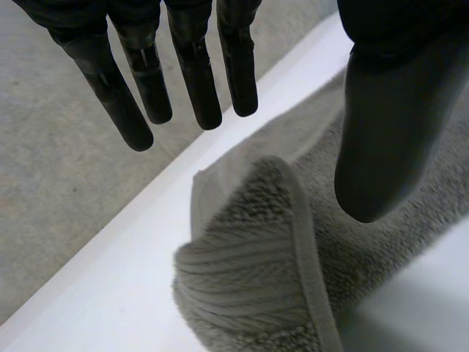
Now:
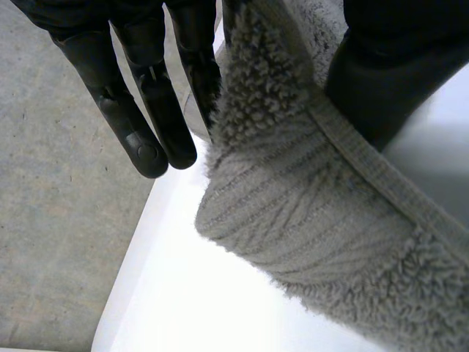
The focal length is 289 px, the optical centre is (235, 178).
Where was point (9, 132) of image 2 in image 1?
[3, 127]
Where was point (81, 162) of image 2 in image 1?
[55, 176]
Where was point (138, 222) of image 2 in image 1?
[79, 250]
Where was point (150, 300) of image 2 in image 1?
[43, 336]
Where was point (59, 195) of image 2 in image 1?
[19, 198]
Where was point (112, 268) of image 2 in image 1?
[32, 285]
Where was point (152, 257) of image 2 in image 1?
[70, 292]
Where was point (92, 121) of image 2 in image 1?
[82, 145]
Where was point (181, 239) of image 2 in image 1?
[99, 288]
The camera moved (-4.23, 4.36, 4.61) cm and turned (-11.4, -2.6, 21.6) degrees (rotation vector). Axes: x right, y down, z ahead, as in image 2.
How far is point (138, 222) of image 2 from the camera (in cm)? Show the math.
Match in image 1: (79, 250)
Lens distortion: small
Without the rotation = (79, 250) rotated by (11.4, 2.6, -21.6) degrees = (126, 238)
Parallax in y = 238 - 222 = 16 px
Pixels from centre = 238 - 178 = 60 px
Depth = (focal length * move down - pixels from centre * move ahead) / parallax = (289 * 4.36 - 60 * 4.61) / 16 = (1260.04 - 276.6) / 16 = 983.44 / 16 = 61.5 cm
